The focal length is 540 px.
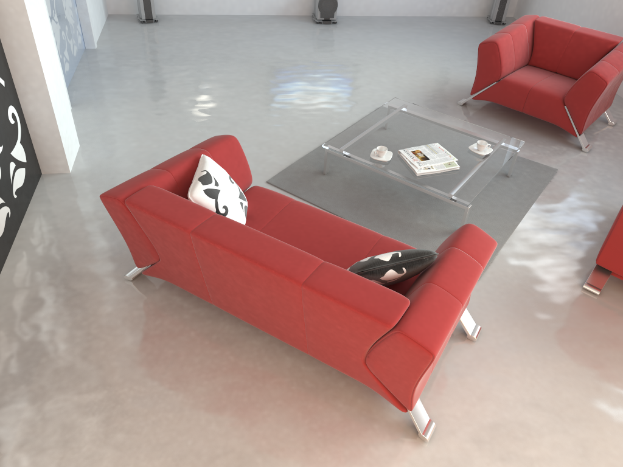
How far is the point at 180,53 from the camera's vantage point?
5953 millimetres

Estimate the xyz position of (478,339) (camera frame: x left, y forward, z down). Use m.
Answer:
(-0.93, 2.99, 0.59)

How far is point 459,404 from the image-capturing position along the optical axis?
2.66m

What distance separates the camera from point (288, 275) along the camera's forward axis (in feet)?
7.36

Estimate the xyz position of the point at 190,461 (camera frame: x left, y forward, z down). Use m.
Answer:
(0.53, 2.36, 1.00)

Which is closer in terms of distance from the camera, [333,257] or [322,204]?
[333,257]

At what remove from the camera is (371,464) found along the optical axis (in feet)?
7.86

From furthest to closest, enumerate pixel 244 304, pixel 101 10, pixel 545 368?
pixel 101 10, pixel 545 368, pixel 244 304

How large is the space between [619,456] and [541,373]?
503 millimetres

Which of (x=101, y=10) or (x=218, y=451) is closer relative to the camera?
(x=218, y=451)

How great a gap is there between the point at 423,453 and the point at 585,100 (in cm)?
343

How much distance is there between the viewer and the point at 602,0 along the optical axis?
588cm

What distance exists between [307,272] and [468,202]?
166 cm

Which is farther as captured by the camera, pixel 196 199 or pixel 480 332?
pixel 480 332

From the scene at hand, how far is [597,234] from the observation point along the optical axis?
380 centimetres

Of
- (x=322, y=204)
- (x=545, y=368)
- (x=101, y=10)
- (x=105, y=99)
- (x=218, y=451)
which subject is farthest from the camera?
(x=101, y=10)

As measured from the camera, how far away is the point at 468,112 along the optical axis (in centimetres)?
520

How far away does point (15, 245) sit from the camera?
3.38 metres

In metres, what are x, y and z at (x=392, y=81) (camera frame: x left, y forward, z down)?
(-0.85, 5.68, -1.60)

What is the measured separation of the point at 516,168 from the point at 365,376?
271cm

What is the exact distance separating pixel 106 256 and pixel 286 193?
1.33 m

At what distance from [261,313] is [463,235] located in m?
1.04

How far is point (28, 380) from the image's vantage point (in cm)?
263
